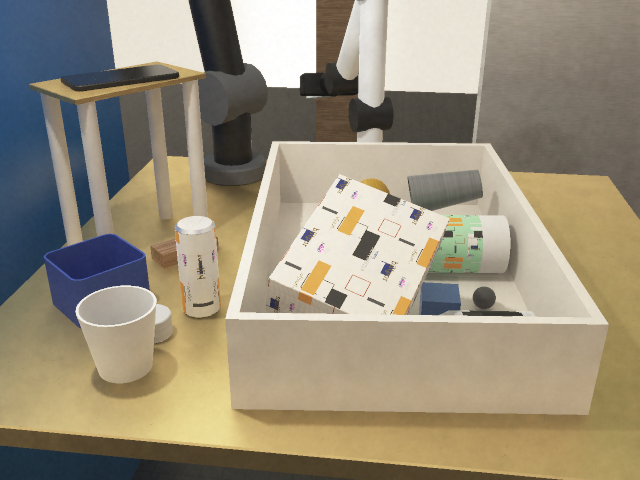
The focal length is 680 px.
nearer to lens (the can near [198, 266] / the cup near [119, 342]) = The cup
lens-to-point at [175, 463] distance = 175.8 centimetres
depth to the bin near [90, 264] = 99.3 centimetres
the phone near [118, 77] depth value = 99.1 centimetres
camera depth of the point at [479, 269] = 101.2 centimetres
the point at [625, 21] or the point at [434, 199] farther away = The point at [625, 21]
